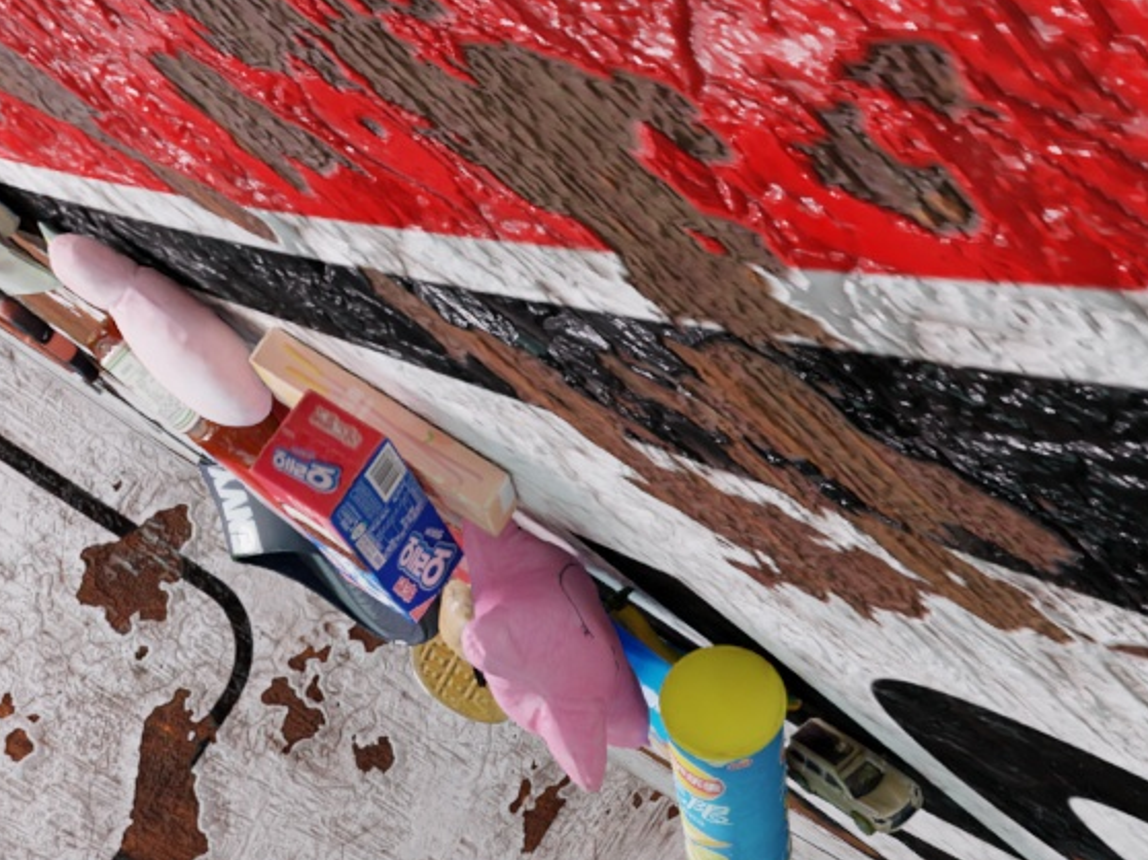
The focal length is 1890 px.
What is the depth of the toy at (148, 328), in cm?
111.3
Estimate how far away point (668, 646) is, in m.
1.124
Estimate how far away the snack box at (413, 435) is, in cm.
105.0
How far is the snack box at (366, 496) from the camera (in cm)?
104.8
